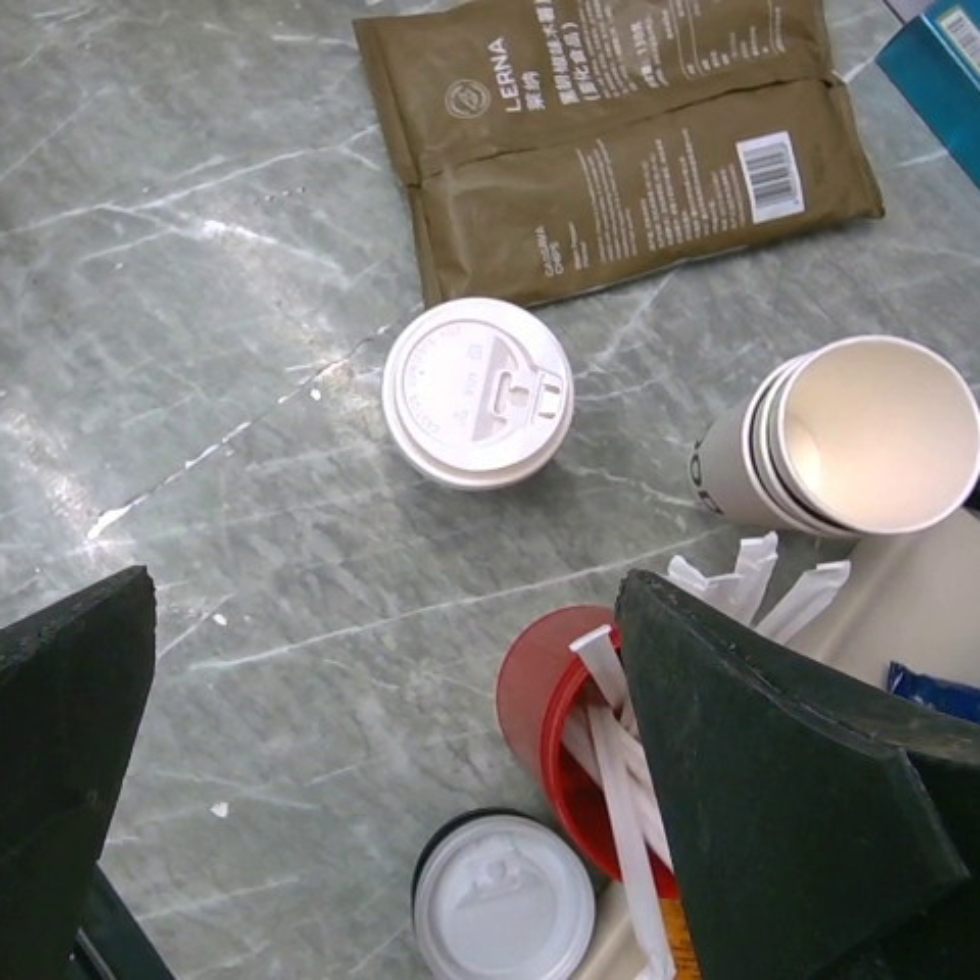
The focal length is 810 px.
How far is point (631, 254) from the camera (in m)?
0.473
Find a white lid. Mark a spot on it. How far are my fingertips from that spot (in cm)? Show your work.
Where the fingertips would meet: at (386, 585), depth ≈ 14.9 cm
White lid: at (478, 376), depth ≈ 36.5 cm
Forward = object depth − fingertip depth = 36.5 − 14.9 = 21.6 cm
Right of the fingertips ≈ 3.4 cm
Down from the fingertips ≈ -6.8 cm
Total distance = √(forward² + right² + down²) = √(21.6² + 3.4² + (-6.8)²) = 22.9 cm
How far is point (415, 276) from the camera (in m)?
0.489
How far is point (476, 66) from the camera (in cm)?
47.3
